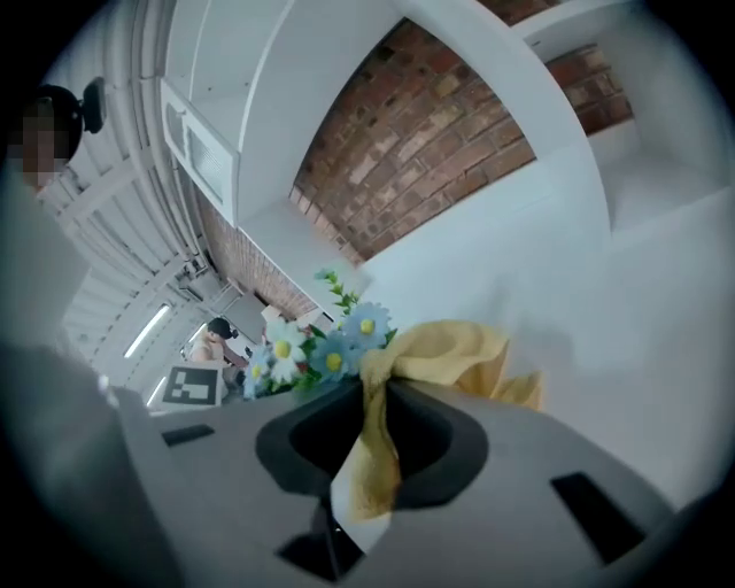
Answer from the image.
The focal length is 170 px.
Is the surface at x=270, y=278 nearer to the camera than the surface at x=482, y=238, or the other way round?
the surface at x=482, y=238
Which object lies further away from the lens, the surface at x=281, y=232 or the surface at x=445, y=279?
the surface at x=281, y=232
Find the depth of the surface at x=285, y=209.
around 0.619 m
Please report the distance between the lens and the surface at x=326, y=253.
around 0.687 m
